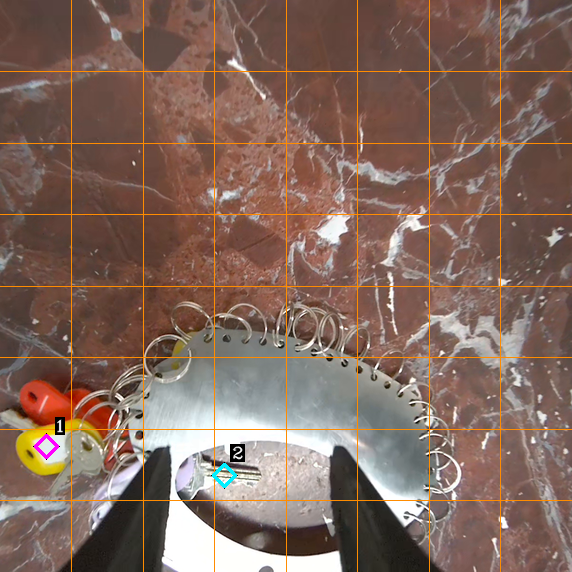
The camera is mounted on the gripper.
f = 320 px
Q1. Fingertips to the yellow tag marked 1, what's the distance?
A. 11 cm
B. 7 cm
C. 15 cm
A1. A.

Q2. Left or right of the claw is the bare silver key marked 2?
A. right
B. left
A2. B.

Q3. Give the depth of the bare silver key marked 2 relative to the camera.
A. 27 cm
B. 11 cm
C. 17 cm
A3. C.

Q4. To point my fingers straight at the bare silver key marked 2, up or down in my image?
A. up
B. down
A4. B.

